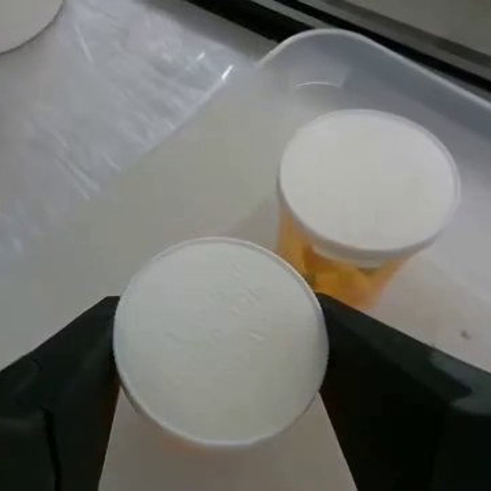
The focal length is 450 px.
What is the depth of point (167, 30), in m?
0.26
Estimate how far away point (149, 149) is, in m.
0.22
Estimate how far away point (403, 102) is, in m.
0.21
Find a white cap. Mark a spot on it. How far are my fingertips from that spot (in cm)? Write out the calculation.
Where the fingertips would meet: pixel (227, 319), depth: about 10.9 cm
White cap: pixel (367, 176), depth: about 11.4 cm
Ahead = object depth - fingertip depth = 11.4 - 10.9 = 0.5 cm
Right of the fingertips: about 3.6 cm
Down from the fingertips: about -3.6 cm
Total distance = sqrt(ahead^2 + right^2 + down^2) = sqrt(0.5^2 + 3.6^2 + (-3.6)^2) = 5.1 cm
